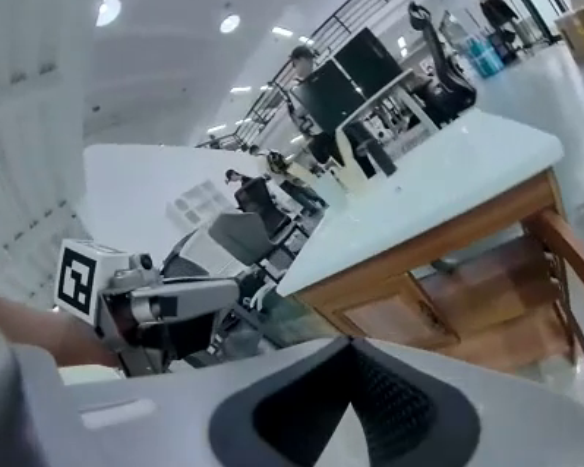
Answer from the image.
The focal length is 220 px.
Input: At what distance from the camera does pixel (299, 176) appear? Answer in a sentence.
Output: The distance between the lens and pixel (299, 176) is 66.5 centimeters.
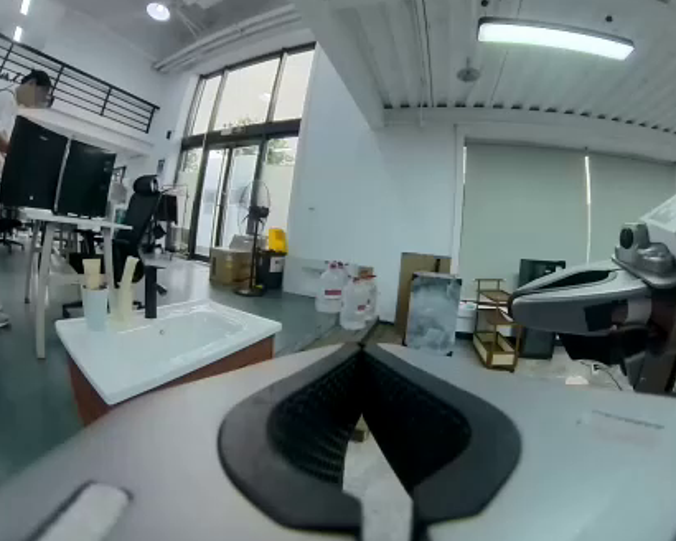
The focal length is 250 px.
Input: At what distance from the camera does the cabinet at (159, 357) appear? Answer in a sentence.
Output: The distance between the lens and the cabinet at (159, 357) is 54.3 centimeters.
